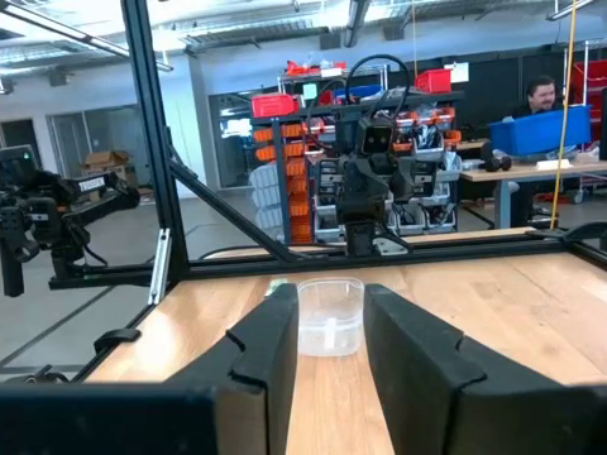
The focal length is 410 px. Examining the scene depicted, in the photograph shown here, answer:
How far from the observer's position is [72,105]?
523.3 cm

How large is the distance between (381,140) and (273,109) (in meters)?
2.092

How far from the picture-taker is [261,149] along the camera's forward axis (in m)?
2.771

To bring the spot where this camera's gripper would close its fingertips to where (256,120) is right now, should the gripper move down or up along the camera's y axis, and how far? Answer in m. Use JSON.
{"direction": "up", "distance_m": 0.702}

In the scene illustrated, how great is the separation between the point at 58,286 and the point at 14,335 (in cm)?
254.6

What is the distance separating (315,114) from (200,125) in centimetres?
317.8

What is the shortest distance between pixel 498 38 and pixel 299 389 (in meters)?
5.447

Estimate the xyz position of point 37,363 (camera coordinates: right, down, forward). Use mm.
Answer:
(-1580, 806, 2344)

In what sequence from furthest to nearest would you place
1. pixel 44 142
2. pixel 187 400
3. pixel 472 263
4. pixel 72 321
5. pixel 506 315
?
pixel 44 142 > pixel 72 321 > pixel 472 263 > pixel 506 315 > pixel 187 400

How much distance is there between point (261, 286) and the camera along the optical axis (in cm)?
72.9

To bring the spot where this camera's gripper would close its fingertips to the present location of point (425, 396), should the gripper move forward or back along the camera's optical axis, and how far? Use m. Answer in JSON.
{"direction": "back", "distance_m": 0.041}

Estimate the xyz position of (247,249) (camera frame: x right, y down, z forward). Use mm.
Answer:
(-126, 49, 905)

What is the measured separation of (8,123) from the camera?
519.6 cm

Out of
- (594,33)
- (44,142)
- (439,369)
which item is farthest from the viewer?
(44,142)

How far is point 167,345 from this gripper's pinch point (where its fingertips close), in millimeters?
495

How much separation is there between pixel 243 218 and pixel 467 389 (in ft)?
2.434

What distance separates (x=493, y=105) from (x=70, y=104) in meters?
5.028

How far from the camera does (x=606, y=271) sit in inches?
25.18

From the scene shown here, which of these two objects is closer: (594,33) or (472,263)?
(472,263)

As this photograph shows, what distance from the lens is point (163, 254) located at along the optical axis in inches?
29.88

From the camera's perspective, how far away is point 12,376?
2225 mm

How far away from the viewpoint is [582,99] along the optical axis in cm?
364.5

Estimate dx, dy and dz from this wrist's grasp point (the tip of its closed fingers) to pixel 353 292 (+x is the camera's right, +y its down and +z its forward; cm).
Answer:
(7.0, 8.2, 52.9)

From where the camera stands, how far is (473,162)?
7.677ft

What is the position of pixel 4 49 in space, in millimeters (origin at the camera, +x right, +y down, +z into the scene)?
(-3673, -2182, 4855)

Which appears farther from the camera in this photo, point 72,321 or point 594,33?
point 594,33

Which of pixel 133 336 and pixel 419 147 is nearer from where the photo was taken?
pixel 133 336
